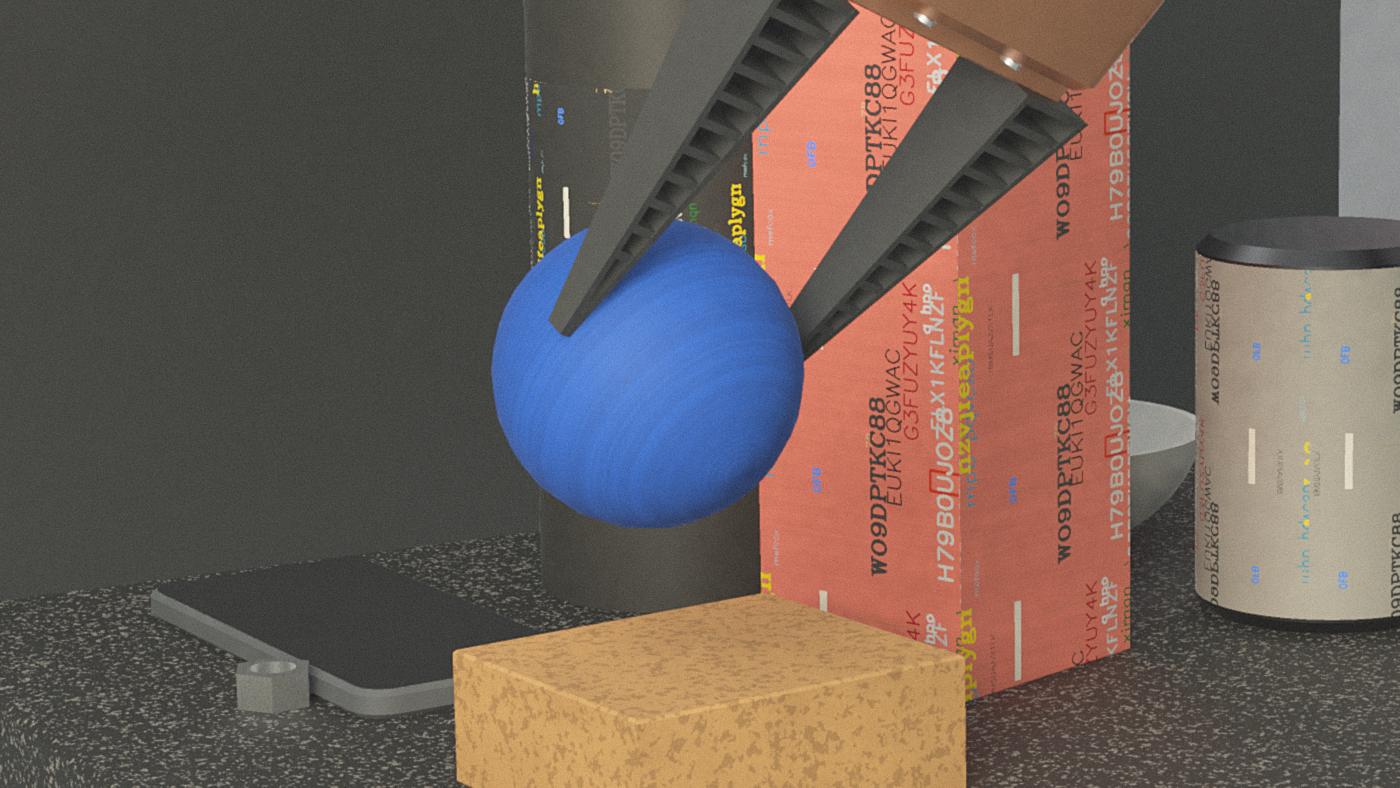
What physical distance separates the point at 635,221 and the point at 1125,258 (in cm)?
31.0

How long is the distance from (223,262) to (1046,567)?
440 millimetres

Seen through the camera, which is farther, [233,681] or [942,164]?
[233,681]

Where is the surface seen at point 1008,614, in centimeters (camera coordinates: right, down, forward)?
(8.3, 5.9, 104.3)

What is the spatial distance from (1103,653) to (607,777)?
213 mm

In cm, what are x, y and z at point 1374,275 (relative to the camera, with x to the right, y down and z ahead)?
(18.8, -3.3, 107.7)

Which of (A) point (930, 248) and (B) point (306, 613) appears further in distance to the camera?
(B) point (306, 613)

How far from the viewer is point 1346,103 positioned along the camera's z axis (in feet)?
11.616

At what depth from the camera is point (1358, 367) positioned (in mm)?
1081

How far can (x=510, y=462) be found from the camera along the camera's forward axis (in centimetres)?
145.4

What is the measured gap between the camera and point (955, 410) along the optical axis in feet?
3.342

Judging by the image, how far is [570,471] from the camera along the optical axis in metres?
0.806

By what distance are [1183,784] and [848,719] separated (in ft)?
0.294

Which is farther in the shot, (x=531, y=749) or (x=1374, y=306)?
(x=1374, y=306)

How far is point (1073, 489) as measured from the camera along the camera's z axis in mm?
1058

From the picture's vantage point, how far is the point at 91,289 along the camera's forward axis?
4.497ft

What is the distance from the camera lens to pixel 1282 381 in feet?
3.562

